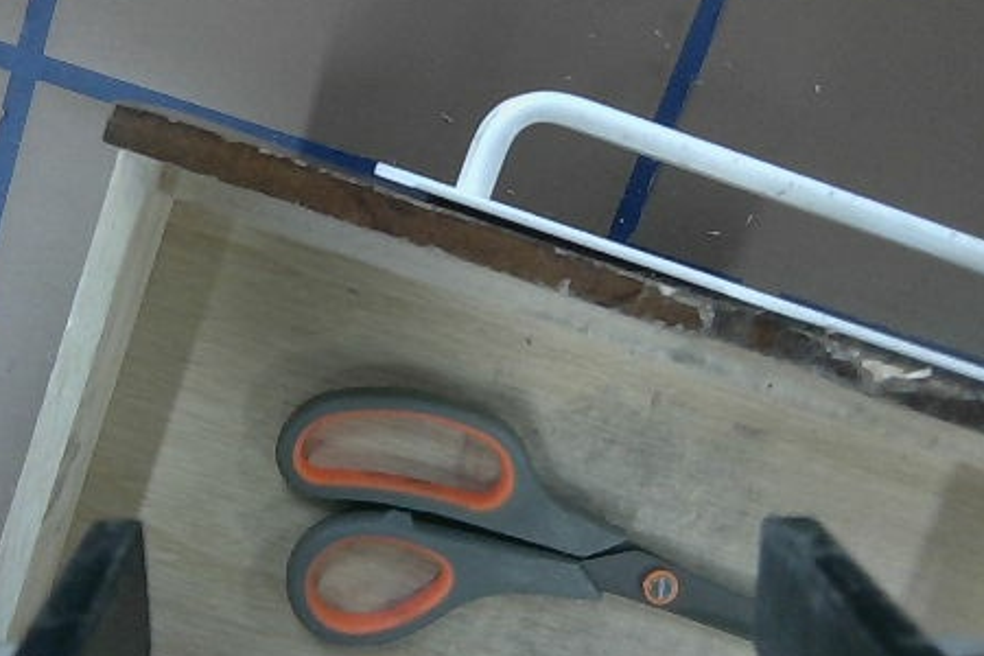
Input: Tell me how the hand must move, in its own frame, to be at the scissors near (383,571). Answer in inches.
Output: 0.5 inches left, then 3.1 inches down, then 5.3 inches forward
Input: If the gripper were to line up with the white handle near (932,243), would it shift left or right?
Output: right
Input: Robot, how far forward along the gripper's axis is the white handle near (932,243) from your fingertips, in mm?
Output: 113 millimeters
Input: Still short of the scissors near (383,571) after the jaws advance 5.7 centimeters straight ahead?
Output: yep
